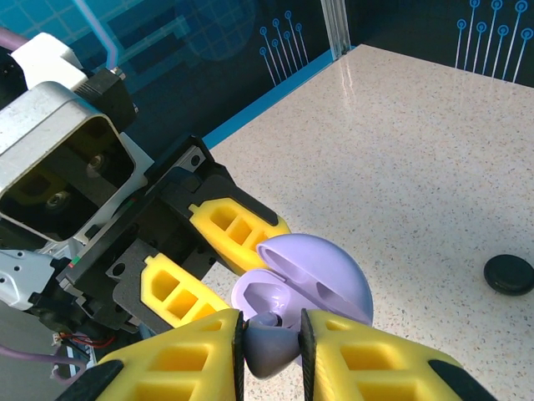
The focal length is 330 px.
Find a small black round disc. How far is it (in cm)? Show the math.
Location: (509, 275)
Edges: (508, 255), (508, 295)
Span in pixels = 295 − 255 = 40 px
True span ≈ 4.6 cm
Distance from the camera = focal length × true span ÷ span in pixels = 330 × 4.6 ÷ 40 = 37.9 cm
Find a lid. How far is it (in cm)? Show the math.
Location: (314, 265)
Edges: (273, 237), (372, 307)
Span in pixels = √((372 − 273)² + (307 − 237)²) = 121 px
True span ≈ 4.1 cm
Distance from the camera = focal length × true span ÷ span in pixels = 330 × 4.1 ÷ 121 = 11.2 cm
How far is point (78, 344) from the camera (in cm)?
50.2
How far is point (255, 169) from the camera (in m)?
0.65
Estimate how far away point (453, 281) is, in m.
0.40
